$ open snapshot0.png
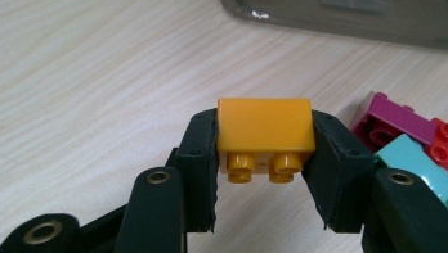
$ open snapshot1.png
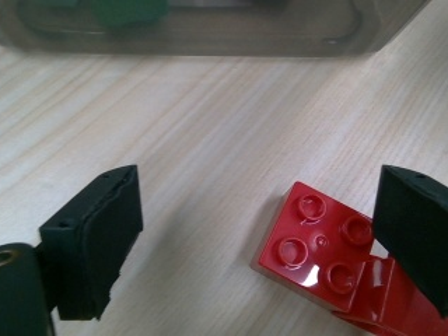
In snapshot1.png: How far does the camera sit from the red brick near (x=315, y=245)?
~9.7cm.

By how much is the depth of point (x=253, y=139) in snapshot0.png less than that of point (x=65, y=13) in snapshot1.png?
2.6cm.

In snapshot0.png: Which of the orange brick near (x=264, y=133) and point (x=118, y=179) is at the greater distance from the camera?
Point (x=118, y=179).

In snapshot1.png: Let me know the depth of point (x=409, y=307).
~8.0cm.

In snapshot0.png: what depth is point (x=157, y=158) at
~15.3cm.

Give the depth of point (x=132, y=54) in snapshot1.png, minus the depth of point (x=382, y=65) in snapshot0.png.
-4.5cm.

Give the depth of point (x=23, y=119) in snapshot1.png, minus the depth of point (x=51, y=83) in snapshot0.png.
-4.5cm.

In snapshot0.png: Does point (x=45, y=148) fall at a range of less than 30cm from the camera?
Yes.

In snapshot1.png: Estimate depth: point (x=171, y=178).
~12.3cm.

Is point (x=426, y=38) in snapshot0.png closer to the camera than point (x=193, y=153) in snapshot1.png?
No.

